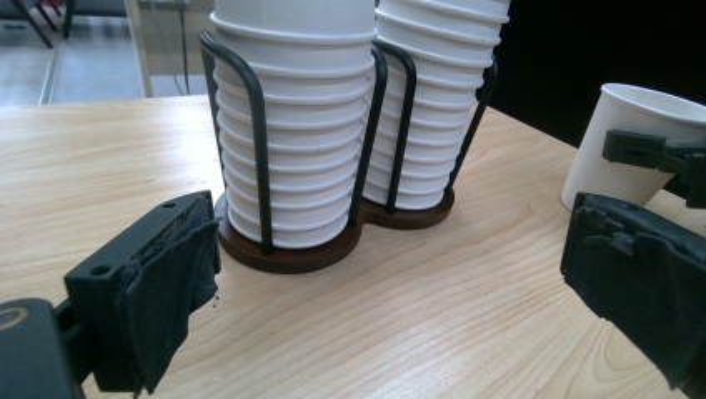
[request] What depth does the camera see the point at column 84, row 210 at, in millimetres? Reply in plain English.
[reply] The point at column 84, row 210 is at a depth of 254 mm.
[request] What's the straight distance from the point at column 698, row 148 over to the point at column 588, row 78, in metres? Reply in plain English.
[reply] The distance separating the point at column 698, row 148 and the point at column 588, row 78 is roughly 0.981 m.
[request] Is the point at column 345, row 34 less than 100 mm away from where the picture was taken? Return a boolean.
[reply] False
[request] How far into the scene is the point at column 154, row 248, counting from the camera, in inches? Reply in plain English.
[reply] The point at column 154, row 248 is at a depth of 2.7 in.
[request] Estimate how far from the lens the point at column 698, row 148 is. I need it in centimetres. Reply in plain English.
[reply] The point at column 698, row 148 sits 24.7 cm from the camera.
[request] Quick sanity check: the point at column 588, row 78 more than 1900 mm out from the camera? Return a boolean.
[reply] False
